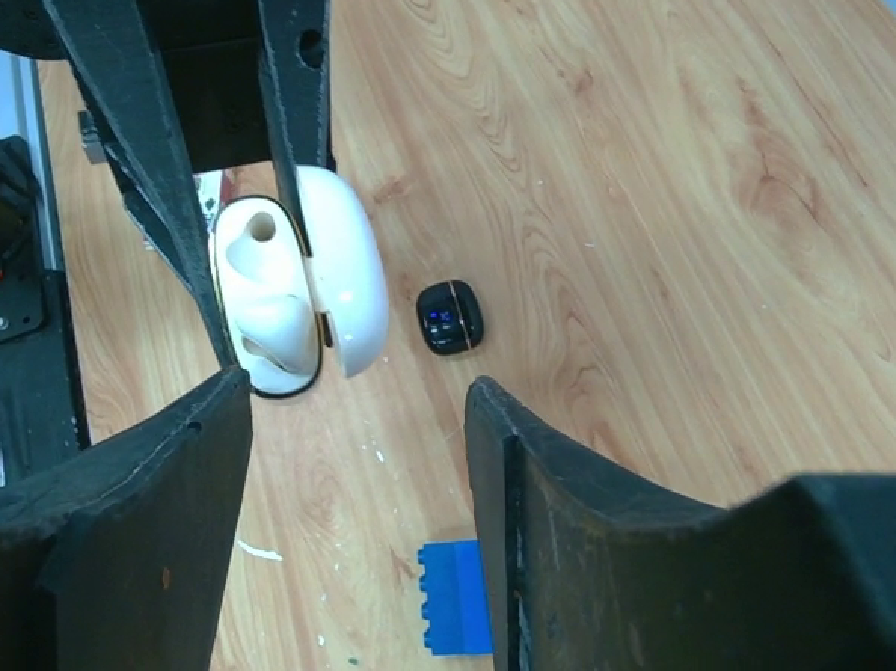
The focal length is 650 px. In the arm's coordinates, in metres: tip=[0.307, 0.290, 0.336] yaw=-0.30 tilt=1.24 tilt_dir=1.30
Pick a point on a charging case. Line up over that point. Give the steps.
Charging case: at (284, 287)
Where the gripper would land: (433, 493)
Error right in the picture ≈ -0.018 m
Error up in the picture ≈ 0.024 m
Picture right, in the arm's axes = (cos(yaw), sin(yaw)) = (cos(-0.30), sin(-0.30)) = (0.955, -0.296)
Picture up, in the arm's axes = (-sin(yaw), cos(yaw)) = (0.296, 0.955)
Move = error right × picture right + error up × picture up = -0.018 × (0.955, -0.296) + 0.024 × (0.296, 0.955) = (-0.010, 0.028) m
Goal = tip + move = (0.307, 0.290) + (-0.010, 0.028) = (0.297, 0.318) m
Length of the move = √((-0.010)² + 0.028²) = 0.030 m
Already lined up (within 0.02 m)? 0.030 ≥ 0.02, so no
